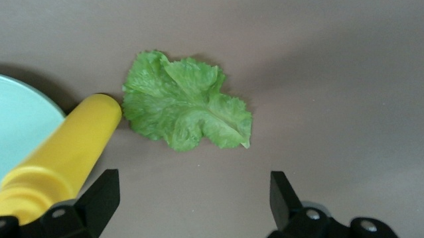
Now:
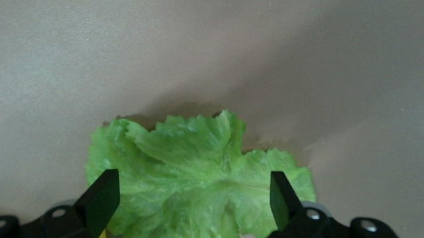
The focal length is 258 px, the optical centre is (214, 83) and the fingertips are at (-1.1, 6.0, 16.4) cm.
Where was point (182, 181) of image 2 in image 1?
[178, 99]
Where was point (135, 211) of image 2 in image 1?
[145, 107]
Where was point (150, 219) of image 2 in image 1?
[153, 116]
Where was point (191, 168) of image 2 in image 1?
[189, 91]
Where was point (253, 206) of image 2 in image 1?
[214, 125]
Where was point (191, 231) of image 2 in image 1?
[174, 131]
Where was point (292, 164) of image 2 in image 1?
[243, 109]
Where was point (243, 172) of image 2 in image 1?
[215, 104]
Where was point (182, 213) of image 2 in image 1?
[171, 119]
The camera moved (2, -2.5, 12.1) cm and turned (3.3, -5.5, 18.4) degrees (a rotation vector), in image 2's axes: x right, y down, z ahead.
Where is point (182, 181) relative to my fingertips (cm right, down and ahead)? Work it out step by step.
In image 1: (178, 99)
Lens distortion: small
With the camera's turn undone = (178, 99) rotated by (-3.3, 5.5, -18.4) degrees = (212, 120)
Disparity in y = 120 − 181 = -61 px
Pixels from centre = 120 − 83 = 37 px
Depth = (focal length × move down − pixels from centre × move ahead) ÷ disparity = (258 × (-2.5) − 37 × 12.1) ÷ (-61) = (-645 − 447.7) ÷ (-61) = -1092.7 ÷ (-61) = 17.9 cm
Right of the camera = (x − centre x) × depth ÷ focal length = (182 − 214) × 17.9 ÷ 258 = -2.2 cm
Down from the camera = (y − centre y) × depth ÷ focal length = (181 − 83) × 17.9 ÷ 258 = 6.8 cm
Offset = (right, down, depth) − fingertips = (-2.2, 6.8, 17.9) − (-1.1, 6.0, 16.4) = (-1.1, 0.8, 1.5) cm
If I closed now, would that point be between the fingertips? maybe
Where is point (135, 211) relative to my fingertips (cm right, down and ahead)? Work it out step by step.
In image 1: (145, 107)
Lens distortion: small
With the camera's turn undone = (145, 107) rotated by (-3.3, 5.5, -18.4) degrees = (183, 138)
Disparity in y = 138 − 211 = -73 px
Pixels from centre = 138 − 83 = 55 px
Depth = (focal length × move down − pixels from centre × move ahead) ÷ disparity = (258 × (-2.5) − 55 × 12.1) ÷ (-73) = (-645 − 665.5) ÷ (-73) = -1310.5 ÷ (-73) = 18.0 cm
Right of the camera = (x − centre x) × depth ÷ focal length = (135 − 214) × 18.0 ÷ 258 = -5.5 cm
Down from the camera = (y − centre y) × depth ÷ focal length = (211 − 83) × 18.0 ÷ 258 = 8.9 cm
Offset = (right, down, depth) − fingertips = (-5.5, 8.9, 18.0) − (-1.1, 6.0, 16.4) = (-4.4, 2.9, 1.6) cm
If I closed now, would that point be between the fingertips? no
